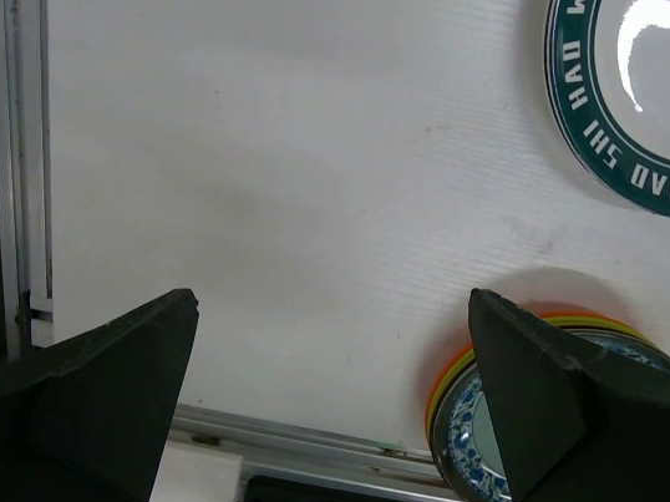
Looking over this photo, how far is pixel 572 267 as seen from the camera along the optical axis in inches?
10.77

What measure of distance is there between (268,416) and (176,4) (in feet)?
0.820

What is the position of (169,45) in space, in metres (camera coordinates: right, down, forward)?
(-0.082, -0.102, 0.243)

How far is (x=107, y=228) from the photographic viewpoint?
0.282m

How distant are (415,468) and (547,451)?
0.907 ft

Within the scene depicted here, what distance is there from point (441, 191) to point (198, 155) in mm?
132

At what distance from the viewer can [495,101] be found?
0.795 feet

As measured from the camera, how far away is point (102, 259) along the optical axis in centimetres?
29.0

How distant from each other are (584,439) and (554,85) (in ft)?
0.619

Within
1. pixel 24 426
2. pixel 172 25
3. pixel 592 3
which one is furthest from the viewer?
pixel 172 25

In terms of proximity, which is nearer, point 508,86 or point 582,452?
point 582,452

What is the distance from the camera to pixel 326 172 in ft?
0.860

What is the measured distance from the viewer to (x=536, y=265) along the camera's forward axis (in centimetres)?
27.5

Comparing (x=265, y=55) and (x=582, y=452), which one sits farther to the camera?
(x=265, y=55)

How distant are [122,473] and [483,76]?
0.224 metres

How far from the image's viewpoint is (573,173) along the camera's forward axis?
25.4 centimetres

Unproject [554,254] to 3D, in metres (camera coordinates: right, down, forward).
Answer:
(0.124, 0.002, 0.271)

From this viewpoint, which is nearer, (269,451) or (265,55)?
(265,55)

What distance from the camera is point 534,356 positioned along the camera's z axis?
9.4 cm

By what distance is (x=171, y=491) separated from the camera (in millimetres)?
350

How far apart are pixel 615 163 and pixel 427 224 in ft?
0.320

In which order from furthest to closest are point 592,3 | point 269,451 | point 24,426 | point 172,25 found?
point 269,451
point 172,25
point 592,3
point 24,426

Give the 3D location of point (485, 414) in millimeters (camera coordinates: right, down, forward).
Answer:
(90, 97, 289)
